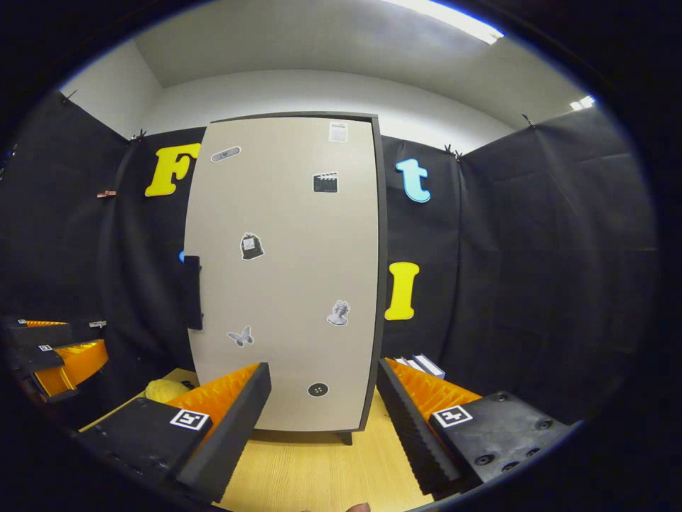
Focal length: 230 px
camera range to the cabinet door near <289, 269>: 38 centimeters
camera depth of the handle near <190, 291>: 34 centimeters
depth to the spot at pixel <203, 332>: 35 centimeters
d(the cabinet door near <289, 269>, the handle near <190, 291>): 19 centimeters
front-most of the spot at pixel <155, 259>, the spot at pixel <242, 123>: The spot at pixel <242, 123>
